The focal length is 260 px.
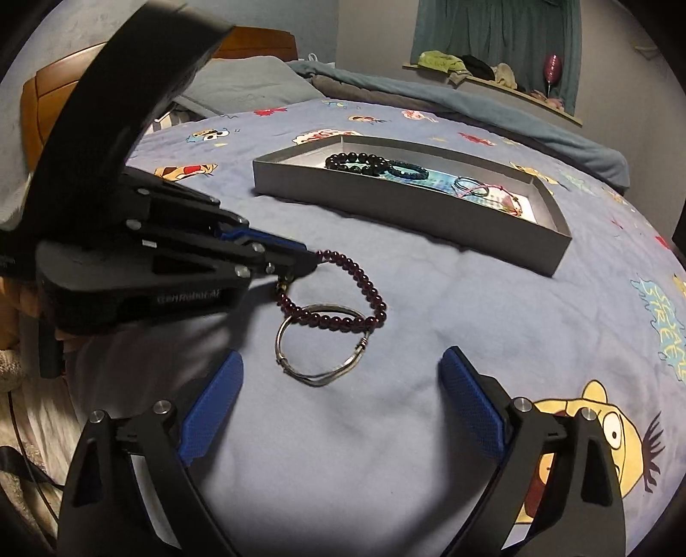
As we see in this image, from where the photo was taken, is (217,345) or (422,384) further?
(217,345)

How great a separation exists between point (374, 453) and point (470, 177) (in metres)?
0.34

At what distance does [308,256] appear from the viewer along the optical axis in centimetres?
15.4

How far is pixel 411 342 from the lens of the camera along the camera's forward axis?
0.12 m

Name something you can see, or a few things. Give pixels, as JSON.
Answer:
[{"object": "silver bangle", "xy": [323, 343]}]

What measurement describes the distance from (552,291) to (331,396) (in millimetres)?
158

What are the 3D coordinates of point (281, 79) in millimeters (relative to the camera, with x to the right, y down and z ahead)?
(-265, -909, 918)

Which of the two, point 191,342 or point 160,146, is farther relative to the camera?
point 160,146

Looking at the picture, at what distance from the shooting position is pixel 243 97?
705mm

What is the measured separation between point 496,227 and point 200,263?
17.7cm

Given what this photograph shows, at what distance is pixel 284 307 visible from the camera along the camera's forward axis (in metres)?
0.14

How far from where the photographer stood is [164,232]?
0.09 metres

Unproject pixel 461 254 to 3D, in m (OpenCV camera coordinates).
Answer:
(0.084, -0.018, 0.168)

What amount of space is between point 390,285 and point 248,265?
77mm

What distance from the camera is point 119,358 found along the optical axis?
0.358 feet

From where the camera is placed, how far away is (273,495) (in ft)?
0.24

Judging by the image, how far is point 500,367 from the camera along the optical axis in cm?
10.2

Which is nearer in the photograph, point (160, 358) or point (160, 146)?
point (160, 358)
